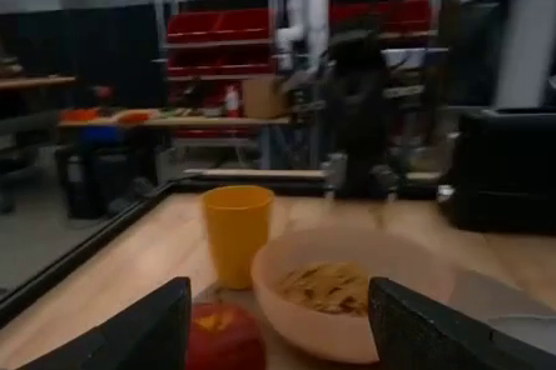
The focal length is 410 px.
Operator: What is the projected distance from the fingertips to the red apple at pixel (x=227, y=356) along the approach direction?
(A) 4.2 inches
(B) 3.0 inches
Robot: (A) 4.2 inches
Operator: For alignment with the orange cup, what lateral step should the arm take? [inches]
Robot: left: 0.7 inches
Operator: how much left or right till im lined up with the red apple at pixel (x=227, y=356)
(A) left: 1.0 inches
(B) right: 1.0 inches
Robot: (A) left: 1.0 inches
Operator: What vertical jog, in the end effector's frame, puts the fingertips in line with the red apple at pixel (x=227, y=356)?
(A) up: 4.0 inches
(B) down: 4.0 inches
Robot: (B) down: 4.0 inches
Operator: I need the approach-axis distance from the fingertips to the orange cup.
(A) 38.3 inches
(B) 21.3 inches
(C) 11.8 inches
Robot: (C) 11.8 inches
